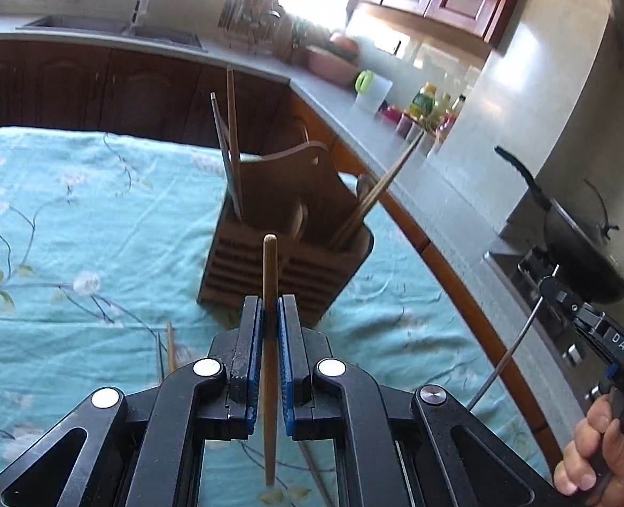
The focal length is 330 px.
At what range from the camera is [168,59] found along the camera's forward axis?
940 millimetres

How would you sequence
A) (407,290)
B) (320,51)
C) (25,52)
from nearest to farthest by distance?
1. (407,290)
2. (25,52)
3. (320,51)

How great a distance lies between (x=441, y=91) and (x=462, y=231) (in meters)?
0.827

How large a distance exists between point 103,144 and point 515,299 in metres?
0.798

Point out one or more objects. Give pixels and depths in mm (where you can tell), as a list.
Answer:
- black wok [576, 239]
- wooden utensil holder [282, 266]
- desk [31, 255]: 256 mm
- wooden chopstick [269, 330]

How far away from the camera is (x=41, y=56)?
0.693 m

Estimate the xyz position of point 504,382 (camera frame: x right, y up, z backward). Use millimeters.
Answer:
(335, -225, -465)

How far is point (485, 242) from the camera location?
2.313 feet

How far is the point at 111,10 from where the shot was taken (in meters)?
1.016

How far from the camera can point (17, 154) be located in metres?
0.328

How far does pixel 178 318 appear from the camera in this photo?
308mm

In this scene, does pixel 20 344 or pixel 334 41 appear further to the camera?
pixel 334 41

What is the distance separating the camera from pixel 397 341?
0.422 meters

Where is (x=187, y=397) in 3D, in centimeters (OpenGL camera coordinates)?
(-2.6, -3.3, -6.4)

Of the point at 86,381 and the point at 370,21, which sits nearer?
the point at 86,381

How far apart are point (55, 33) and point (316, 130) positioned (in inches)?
39.18

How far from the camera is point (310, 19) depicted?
1390 mm

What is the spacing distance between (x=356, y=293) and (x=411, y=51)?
1392 millimetres
